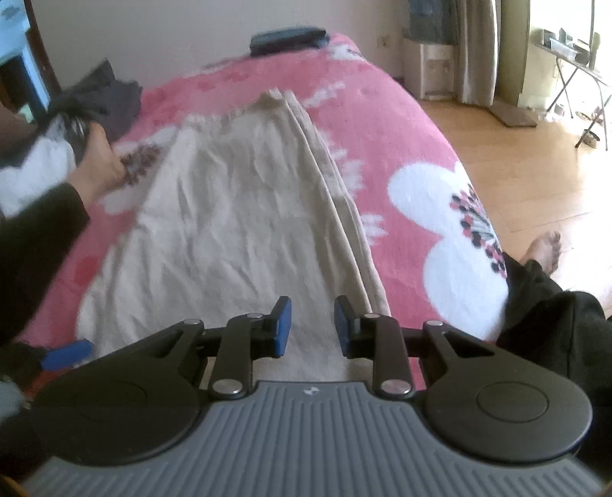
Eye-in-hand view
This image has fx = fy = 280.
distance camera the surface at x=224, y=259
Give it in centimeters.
22.3
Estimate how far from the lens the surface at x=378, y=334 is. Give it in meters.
0.088
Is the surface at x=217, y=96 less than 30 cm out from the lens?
nope
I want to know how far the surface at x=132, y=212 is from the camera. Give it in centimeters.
33.3
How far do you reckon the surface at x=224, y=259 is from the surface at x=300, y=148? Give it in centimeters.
14.2
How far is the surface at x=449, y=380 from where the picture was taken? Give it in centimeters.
6.0
